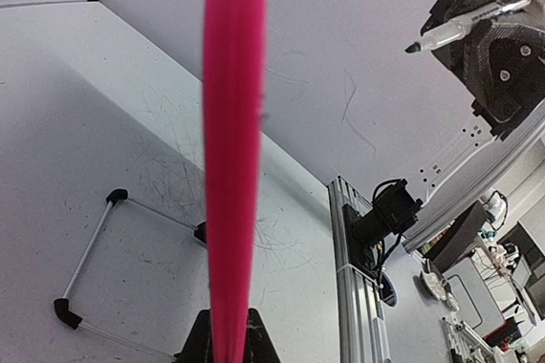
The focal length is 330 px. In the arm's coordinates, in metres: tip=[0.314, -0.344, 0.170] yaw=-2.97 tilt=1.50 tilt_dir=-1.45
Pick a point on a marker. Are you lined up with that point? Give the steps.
Marker: pixel (456, 27)
Spot straight below the gripper: below the picture
Gap right in the picture ≈ 0.030 m
Gap up in the picture ≈ 0.068 m
Picture right, in the arm's axes = (cos(yaw), sin(yaw)) = (cos(-2.97), sin(-2.97)) = (-0.985, -0.171)
Picture up, in the arm's axes = (-sin(yaw), cos(yaw)) = (0.171, -0.985)
Move = gap right × picture right + gap up × picture up = 0.030 × (-0.985, -0.171) + 0.068 × (0.171, -0.985) = (-0.018, -0.072) m
Target = tip + move = (0.314, -0.344) + (-0.018, -0.072) = (0.296, -0.416) m
Length of the move = √((-0.018)² + (-0.072)²) = 0.074 m
Lined up (within 0.02 m)? 0.074 ≥ 0.02, so no
